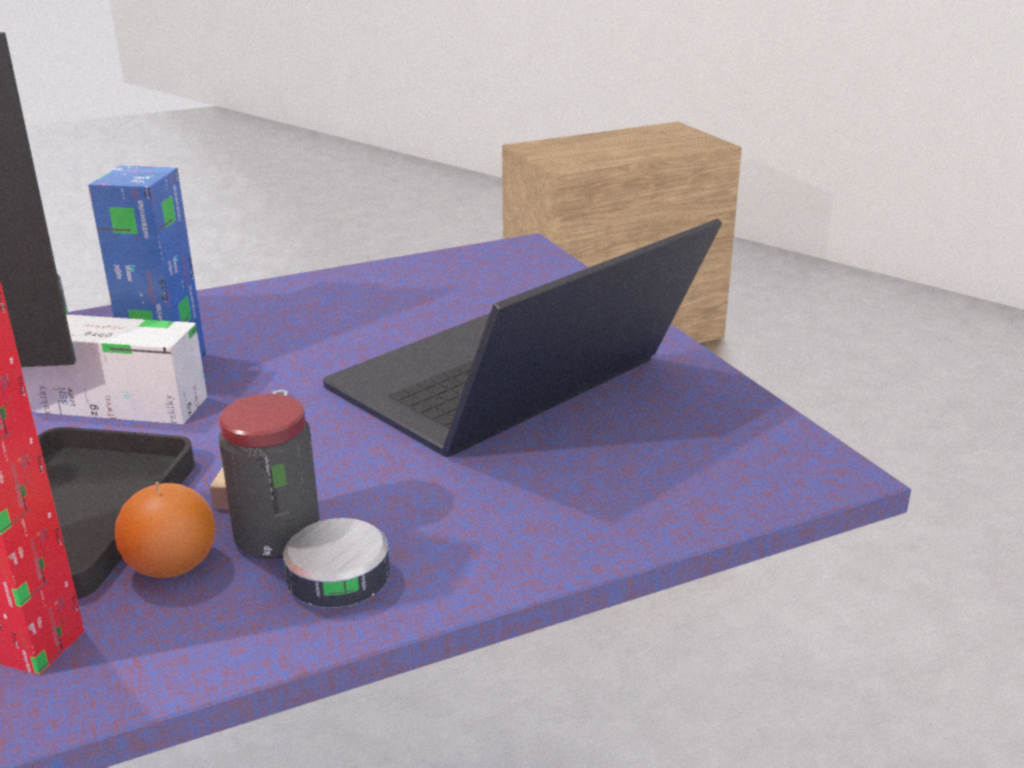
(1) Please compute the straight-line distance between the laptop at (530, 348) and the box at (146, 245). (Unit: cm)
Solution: approximately 44.0 cm
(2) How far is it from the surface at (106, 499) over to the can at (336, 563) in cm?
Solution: approximately 27.9 cm
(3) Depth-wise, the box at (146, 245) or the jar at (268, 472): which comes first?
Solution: the jar
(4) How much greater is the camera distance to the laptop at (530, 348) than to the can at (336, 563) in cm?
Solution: approximately 16.3 cm
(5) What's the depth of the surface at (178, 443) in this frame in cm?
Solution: approximately 107.2 cm
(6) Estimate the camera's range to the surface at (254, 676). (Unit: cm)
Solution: approximately 80.6 cm
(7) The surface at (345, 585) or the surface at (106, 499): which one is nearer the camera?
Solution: the surface at (345, 585)
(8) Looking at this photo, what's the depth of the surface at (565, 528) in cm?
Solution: approximately 97.0 cm
